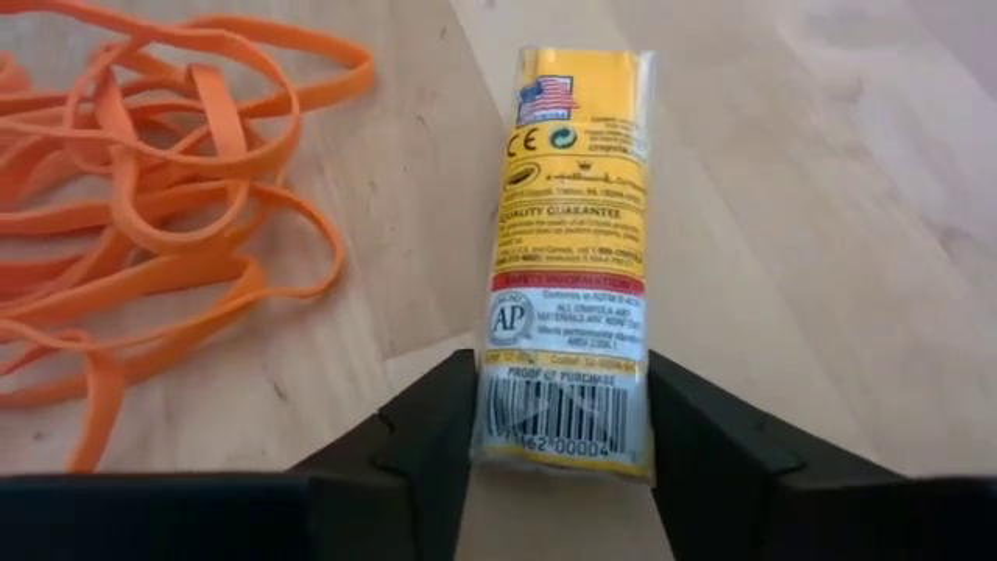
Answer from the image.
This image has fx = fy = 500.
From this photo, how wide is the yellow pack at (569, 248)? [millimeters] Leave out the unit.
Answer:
28
